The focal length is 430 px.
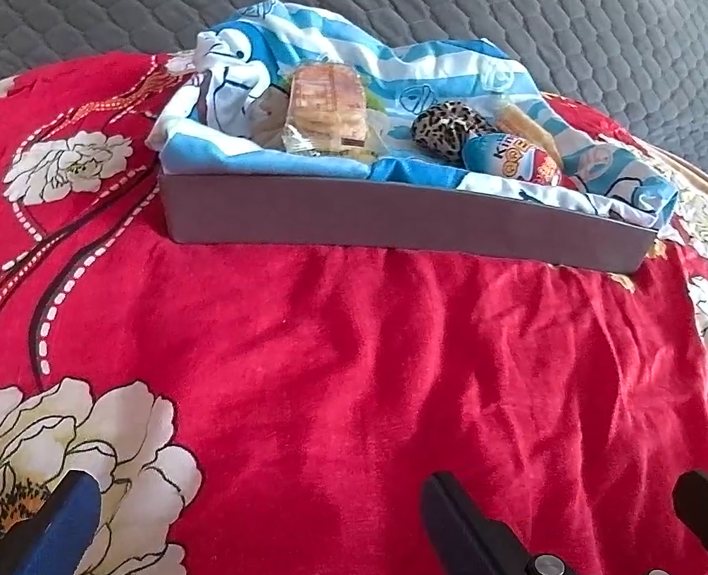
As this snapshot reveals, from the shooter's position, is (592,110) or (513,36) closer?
(592,110)

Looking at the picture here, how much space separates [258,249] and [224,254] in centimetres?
1.7

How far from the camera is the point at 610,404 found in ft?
0.535

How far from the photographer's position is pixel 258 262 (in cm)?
20.0

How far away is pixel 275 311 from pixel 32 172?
188 millimetres

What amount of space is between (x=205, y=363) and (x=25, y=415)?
7.1 cm

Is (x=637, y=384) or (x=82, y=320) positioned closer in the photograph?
(x=82, y=320)

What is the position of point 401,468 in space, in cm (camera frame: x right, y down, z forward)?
(1.7, 5.8, 13.4)

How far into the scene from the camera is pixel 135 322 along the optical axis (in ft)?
0.529

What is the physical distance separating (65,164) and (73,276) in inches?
4.29

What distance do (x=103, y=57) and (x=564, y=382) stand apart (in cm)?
52.7

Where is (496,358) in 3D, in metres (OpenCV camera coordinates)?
(0.060, 0.027, 0.174)

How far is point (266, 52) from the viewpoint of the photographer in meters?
0.327

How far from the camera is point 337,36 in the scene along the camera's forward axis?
339mm

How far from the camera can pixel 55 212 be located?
19.2cm

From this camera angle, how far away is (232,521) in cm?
10.9

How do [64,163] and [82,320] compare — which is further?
[64,163]

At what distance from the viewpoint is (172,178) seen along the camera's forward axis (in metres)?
0.181

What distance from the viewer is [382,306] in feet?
0.623

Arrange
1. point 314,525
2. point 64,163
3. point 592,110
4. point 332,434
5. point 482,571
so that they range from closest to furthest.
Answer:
point 482,571, point 314,525, point 332,434, point 64,163, point 592,110

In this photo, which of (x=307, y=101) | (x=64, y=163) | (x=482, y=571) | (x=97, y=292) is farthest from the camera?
(x=64, y=163)

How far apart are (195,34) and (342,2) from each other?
20.7 centimetres

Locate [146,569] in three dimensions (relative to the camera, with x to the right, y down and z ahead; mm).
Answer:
(-56, 79, 93)
